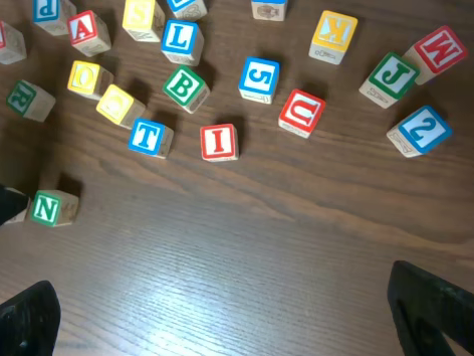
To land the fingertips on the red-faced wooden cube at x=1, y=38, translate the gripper 222 mm to the left, 65 mm up and 294 mm forward.
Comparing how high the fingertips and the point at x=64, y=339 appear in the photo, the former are higher.
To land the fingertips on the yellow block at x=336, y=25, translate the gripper 104 mm to the right, 76 mm up and 230 mm forward.
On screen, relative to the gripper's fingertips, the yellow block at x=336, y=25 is higher.
